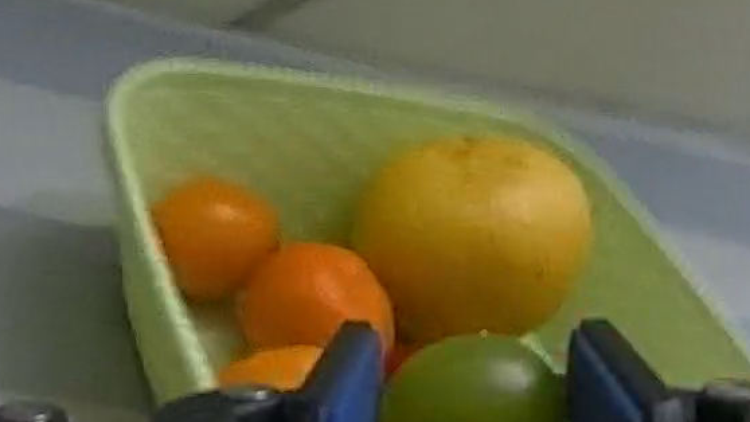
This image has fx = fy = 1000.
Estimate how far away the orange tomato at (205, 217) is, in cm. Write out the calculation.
Actual span ≈ 2.8 cm
Edge pixels: (183, 184), (245, 277)
Apparent span = √((245 − 183)² + (277 − 184)²) = 112 px
Distance = focal length × actual span / apparent span = 1000 × 2.8 / 112 = 25.0 cm
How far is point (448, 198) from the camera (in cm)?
25.9
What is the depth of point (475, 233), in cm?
25.4
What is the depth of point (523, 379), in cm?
13.9
